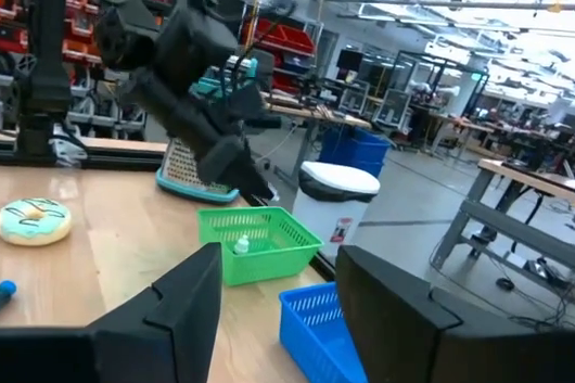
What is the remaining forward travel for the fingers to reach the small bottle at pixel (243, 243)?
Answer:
34.8 centimeters
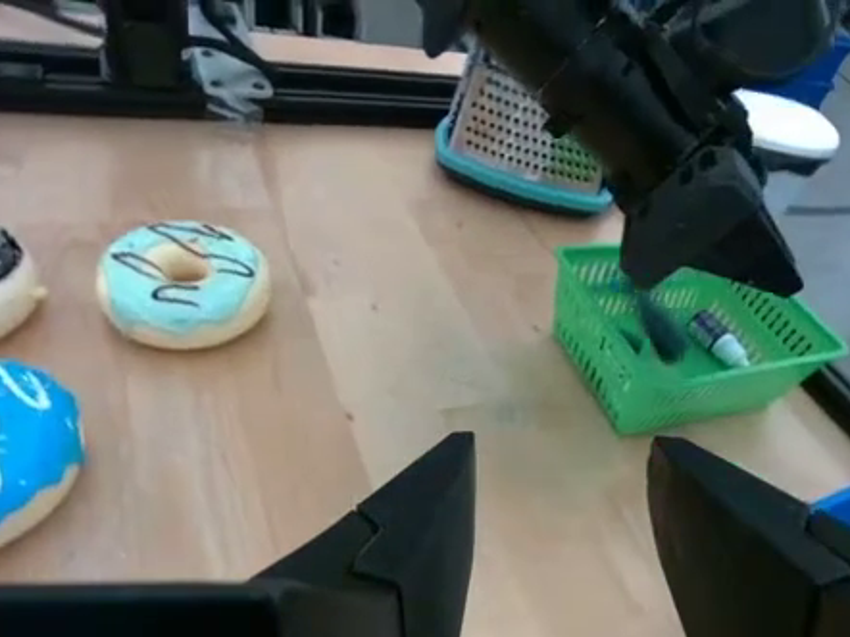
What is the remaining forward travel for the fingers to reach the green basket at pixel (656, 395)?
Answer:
19.5 centimeters
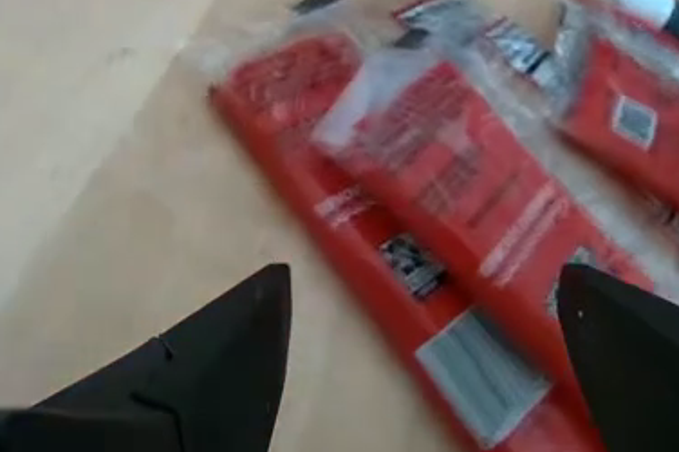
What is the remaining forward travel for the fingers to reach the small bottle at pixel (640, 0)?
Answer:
16.0 centimeters
